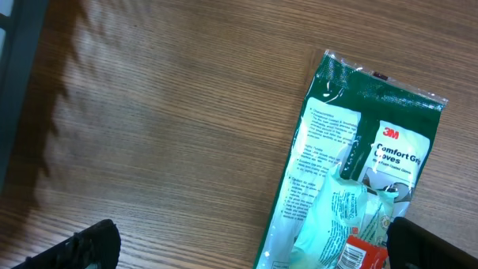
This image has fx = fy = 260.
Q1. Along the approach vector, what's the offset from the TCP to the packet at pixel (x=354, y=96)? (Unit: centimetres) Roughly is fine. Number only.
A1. 17

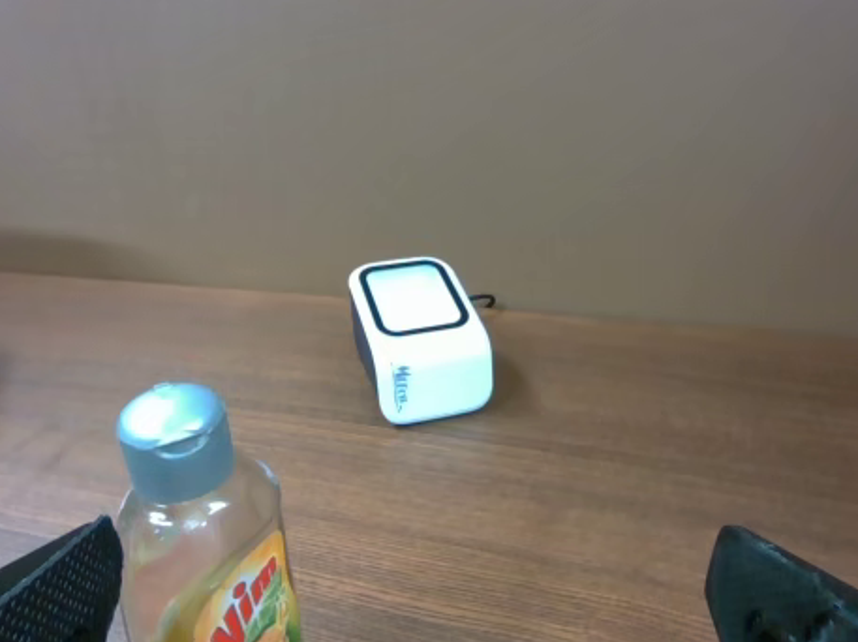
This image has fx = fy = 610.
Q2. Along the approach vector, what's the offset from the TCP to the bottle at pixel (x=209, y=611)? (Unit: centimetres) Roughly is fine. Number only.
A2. 7

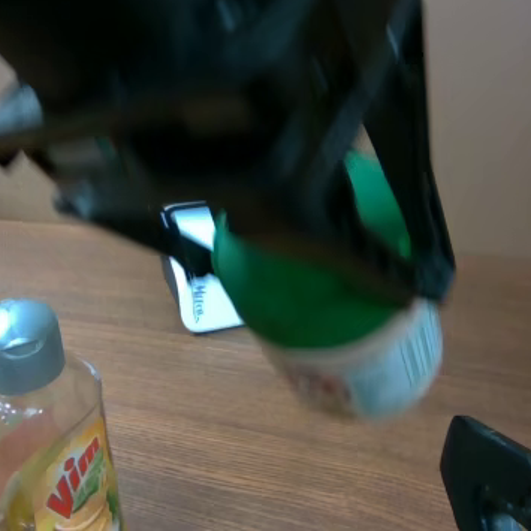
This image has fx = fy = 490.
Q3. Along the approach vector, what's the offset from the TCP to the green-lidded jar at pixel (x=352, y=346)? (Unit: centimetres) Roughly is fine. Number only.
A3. 5

